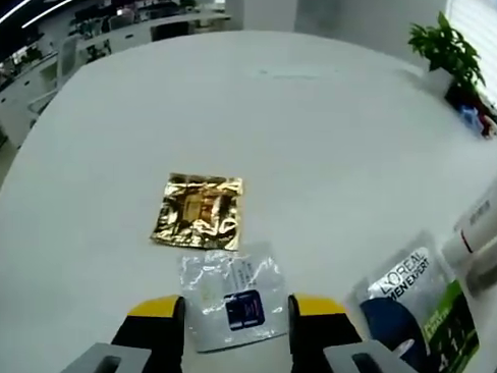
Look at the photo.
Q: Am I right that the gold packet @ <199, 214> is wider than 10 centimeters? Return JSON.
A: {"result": false}
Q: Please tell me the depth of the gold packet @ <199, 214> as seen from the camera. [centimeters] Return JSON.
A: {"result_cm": 16.0}
